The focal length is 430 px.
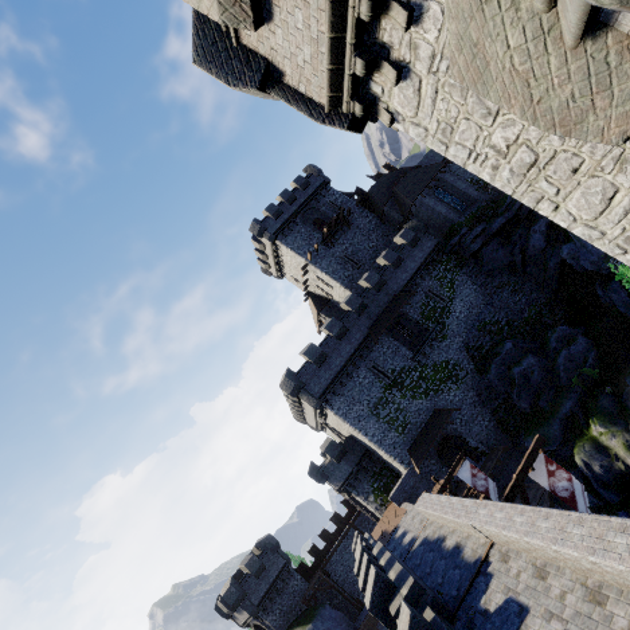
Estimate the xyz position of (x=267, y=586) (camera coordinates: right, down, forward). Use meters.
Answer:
(-4.35, 26.18, 42.68)

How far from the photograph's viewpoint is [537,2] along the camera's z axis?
3.19 meters

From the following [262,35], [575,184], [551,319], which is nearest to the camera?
[575,184]

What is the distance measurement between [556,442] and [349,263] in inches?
1047

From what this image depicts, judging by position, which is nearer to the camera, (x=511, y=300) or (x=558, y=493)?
(x=558, y=493)

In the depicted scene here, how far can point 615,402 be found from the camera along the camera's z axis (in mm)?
29247

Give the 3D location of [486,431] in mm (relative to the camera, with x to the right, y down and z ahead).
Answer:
(14729, 9882, 35835)

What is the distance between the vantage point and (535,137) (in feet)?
21.3

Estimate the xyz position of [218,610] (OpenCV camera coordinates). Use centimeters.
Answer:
(-953, 2971, 4489)

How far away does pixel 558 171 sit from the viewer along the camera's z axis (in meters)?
6.69

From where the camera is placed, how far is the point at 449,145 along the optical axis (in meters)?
7.79

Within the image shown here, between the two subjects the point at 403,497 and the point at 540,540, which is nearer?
the point at 540,540

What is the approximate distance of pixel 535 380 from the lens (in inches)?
1308

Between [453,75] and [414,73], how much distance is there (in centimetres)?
320

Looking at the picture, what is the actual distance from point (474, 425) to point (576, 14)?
3722 centimetres

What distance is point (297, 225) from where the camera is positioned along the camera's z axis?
4970 cm

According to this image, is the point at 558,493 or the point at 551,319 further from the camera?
the point at 551,319

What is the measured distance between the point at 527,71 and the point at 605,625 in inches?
408

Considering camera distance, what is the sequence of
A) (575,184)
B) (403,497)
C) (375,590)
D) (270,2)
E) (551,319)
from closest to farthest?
(575,184) < (270,2) < (375,590) < (403,497) < (551,319)

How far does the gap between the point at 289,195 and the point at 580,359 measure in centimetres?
3429

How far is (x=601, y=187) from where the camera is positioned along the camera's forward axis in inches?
252

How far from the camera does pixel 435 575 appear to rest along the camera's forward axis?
59.8 feet

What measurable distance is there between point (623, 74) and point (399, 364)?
3567 centimetres
